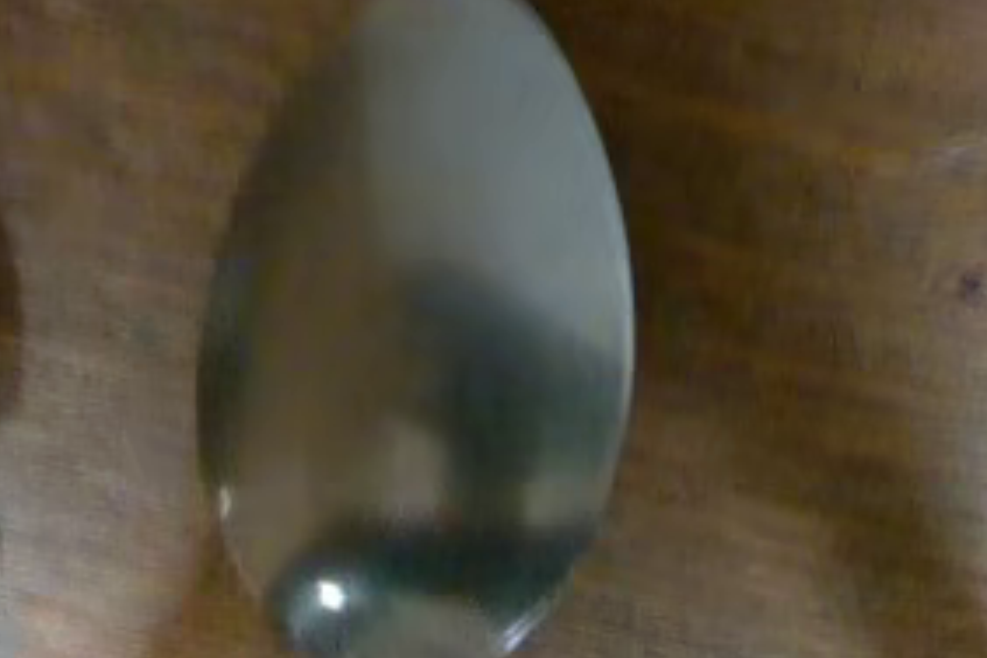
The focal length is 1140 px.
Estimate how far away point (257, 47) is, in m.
0.075
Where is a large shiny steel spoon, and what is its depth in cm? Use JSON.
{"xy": [421, 320], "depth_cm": 7.1}
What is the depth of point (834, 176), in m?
0.078
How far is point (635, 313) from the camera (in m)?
0.081
